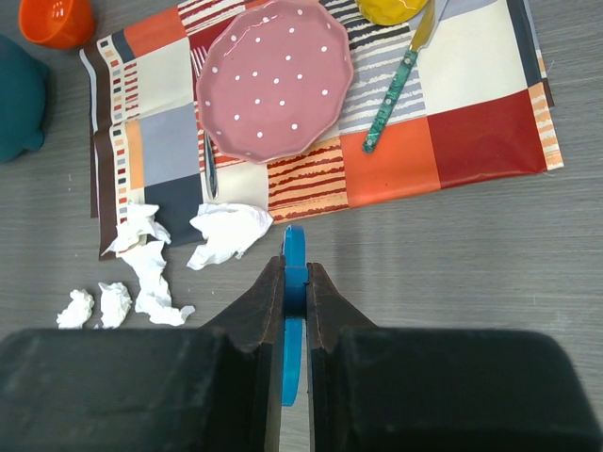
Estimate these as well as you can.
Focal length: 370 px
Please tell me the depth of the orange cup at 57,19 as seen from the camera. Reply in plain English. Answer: Seen from the camera, the orange cup at 57,19 lies at a depth of 55.7 centimetres.
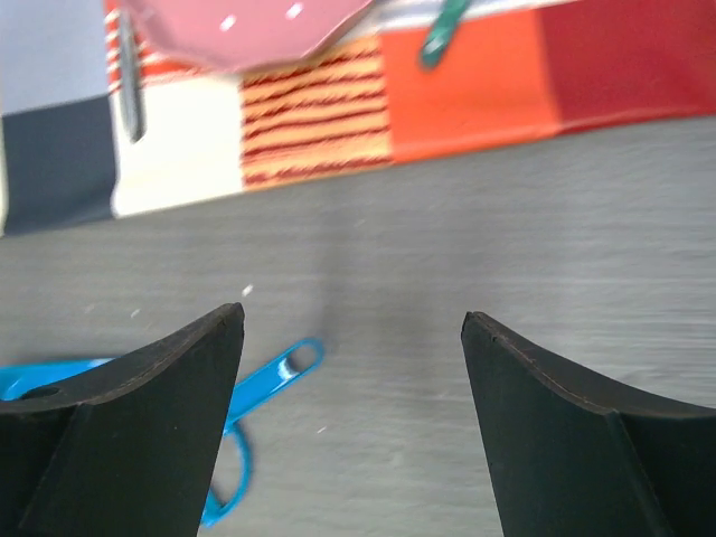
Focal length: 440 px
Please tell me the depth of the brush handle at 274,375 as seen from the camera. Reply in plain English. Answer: Seen from the camera, the brush handle at 274,375 lies at a depth of 26.6 centimetres.
